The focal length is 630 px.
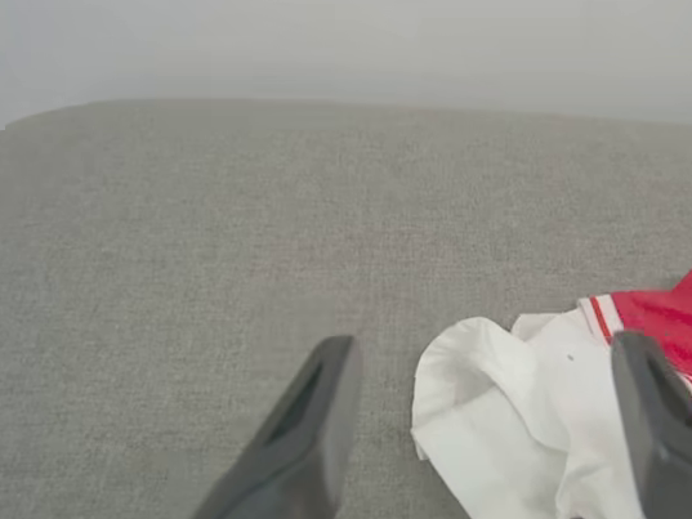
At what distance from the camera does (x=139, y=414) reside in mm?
289

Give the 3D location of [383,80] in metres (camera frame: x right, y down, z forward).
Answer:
(0.032, -0.156, 0.557)

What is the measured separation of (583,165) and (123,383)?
0.27m

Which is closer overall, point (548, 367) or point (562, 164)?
point (548, 367)

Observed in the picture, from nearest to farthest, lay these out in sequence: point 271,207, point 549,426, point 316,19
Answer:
point 549,426
point 271,207
point 316,19

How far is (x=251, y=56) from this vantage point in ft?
1.80

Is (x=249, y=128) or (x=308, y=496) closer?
(x=308, y=496)

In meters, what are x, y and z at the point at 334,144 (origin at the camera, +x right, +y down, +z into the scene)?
(-0.007, -0.072, 0.409)

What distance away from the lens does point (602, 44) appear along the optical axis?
51.2 centimetres

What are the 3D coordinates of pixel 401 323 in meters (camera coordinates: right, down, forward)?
(0.026, 0.030, 0.301)

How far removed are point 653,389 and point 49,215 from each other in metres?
0.36

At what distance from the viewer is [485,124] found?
0.42 m

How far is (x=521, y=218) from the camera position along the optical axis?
345 mm

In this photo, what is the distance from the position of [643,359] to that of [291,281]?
24.6 cm

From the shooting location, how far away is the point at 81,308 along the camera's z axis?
33.4 centimetres

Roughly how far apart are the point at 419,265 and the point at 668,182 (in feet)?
0.56

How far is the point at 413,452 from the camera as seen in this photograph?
0.26 meters

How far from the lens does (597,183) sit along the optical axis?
0.36 m

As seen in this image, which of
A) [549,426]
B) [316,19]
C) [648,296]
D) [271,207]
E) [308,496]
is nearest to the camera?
[308,496]

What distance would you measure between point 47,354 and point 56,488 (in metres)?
0.07

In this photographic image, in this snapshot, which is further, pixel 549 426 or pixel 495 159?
pixel 495 159

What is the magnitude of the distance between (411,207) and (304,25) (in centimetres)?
24.2

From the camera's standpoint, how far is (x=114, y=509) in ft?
0.86
